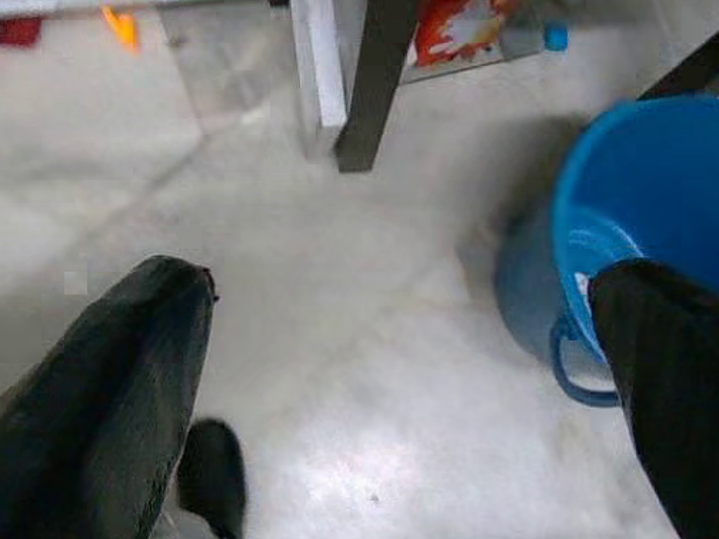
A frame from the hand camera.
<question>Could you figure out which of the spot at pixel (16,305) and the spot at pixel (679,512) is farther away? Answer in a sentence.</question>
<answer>Between the spot at pixel (679,512) and the spot at pixel (16,305), the one that lies farther from the camera is the spot at pixel (16,305).</answer>
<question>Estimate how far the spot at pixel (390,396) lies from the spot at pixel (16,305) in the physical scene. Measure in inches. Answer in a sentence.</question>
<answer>Between the spot at pixel (16,305) and the spot at pixel (390,396), the distance is 16.5in.</answer>
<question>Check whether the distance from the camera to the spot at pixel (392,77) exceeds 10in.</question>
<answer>Yes.</answer>
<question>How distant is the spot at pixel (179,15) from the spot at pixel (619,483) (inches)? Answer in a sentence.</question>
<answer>Measured point to point, the spot at pixel (619,483) and the spot at pixel (179,15) are 29.0in apart.</answer>
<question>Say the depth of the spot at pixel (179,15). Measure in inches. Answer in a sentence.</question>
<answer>From the lens, the spot at pixel (179,15) is about 26.1in away.</answer>
